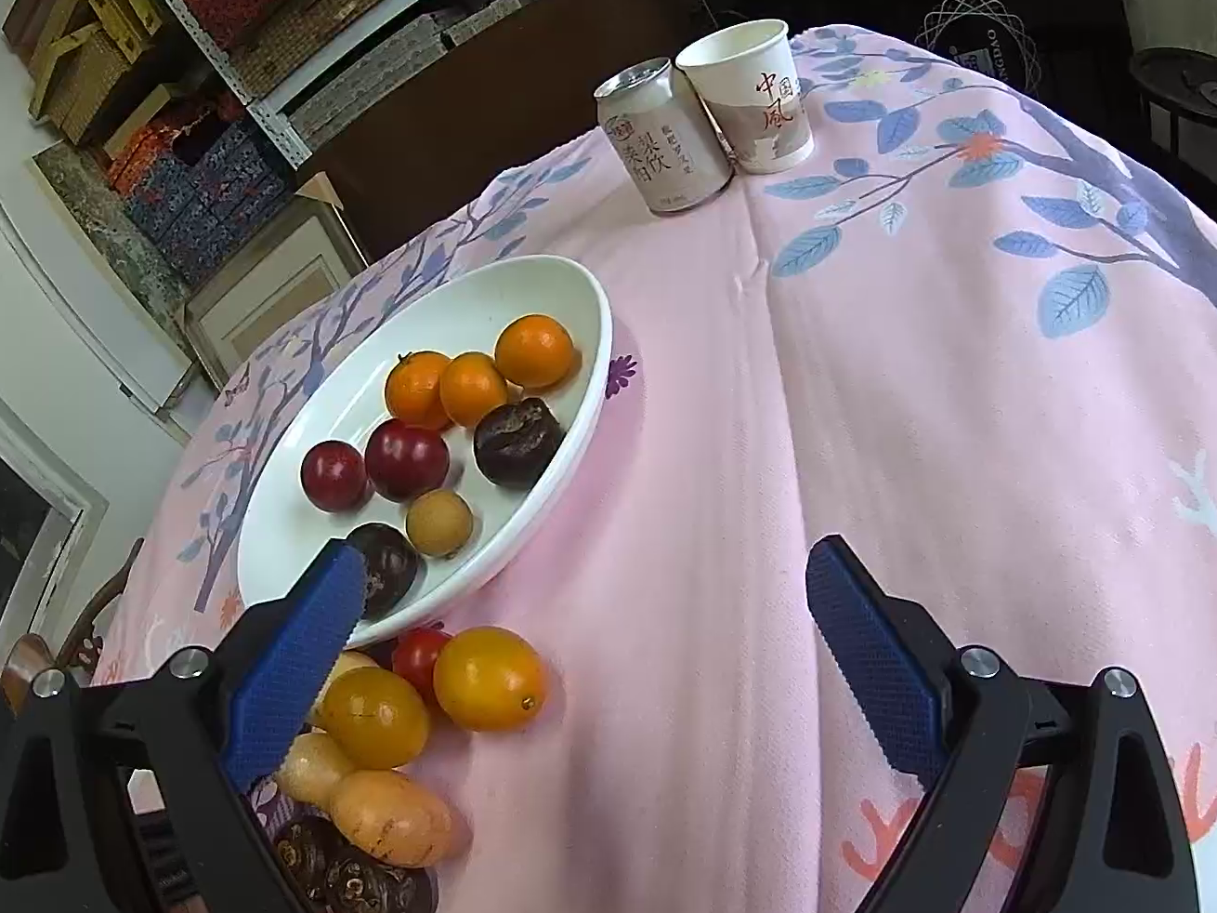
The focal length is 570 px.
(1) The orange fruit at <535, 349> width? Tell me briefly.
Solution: 3.8 cm
